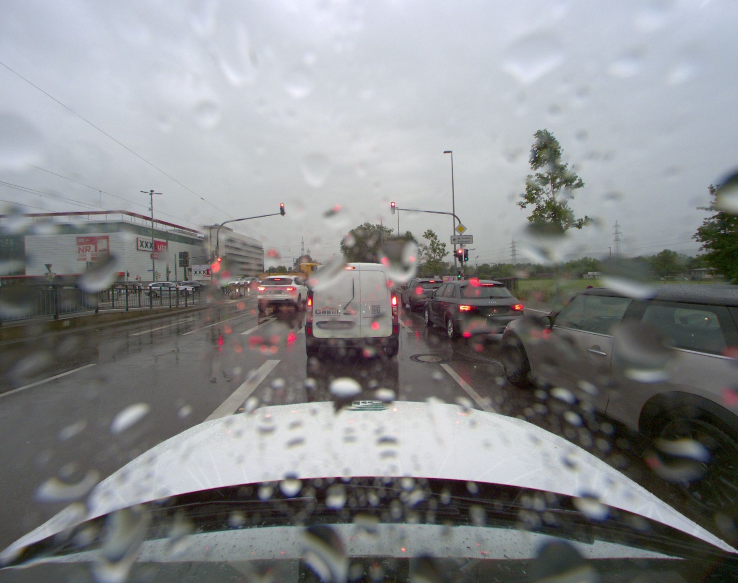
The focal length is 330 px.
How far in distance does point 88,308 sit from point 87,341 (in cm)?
103

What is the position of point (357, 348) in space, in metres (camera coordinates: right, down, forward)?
(-0.20, 0.98, 5.87)

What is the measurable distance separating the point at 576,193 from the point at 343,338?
1695cm

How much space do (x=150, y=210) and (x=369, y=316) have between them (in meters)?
50.9

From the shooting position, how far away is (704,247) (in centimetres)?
3172

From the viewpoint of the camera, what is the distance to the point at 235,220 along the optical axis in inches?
894

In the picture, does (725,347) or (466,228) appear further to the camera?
(466,228)

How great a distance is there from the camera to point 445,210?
75.7 ft

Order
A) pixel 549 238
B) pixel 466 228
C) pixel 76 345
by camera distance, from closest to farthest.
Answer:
pixel 76 345 < pixel 549 238 < pixel 466 228

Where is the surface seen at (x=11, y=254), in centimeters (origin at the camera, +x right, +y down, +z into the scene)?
(-2072, -211, 1824)

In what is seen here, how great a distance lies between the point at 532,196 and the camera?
16.7 meters

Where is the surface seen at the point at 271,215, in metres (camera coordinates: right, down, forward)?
(-6.85, -5.30, 22.69)

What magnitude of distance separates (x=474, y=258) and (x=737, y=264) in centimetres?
2440

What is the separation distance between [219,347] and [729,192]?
45666mm

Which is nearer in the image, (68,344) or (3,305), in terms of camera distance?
(3,305)

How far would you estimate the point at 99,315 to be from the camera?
10401 mm

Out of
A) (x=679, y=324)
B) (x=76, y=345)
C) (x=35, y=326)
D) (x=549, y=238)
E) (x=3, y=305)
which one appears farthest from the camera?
(x=549, y=238)

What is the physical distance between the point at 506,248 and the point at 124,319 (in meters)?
21.3

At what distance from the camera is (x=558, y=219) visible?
53.6 feet

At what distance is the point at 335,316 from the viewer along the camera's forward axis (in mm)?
5889

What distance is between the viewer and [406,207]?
23377mm

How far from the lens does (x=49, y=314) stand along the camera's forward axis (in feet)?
28.9

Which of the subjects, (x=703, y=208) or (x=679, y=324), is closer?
(x=679, y=324)
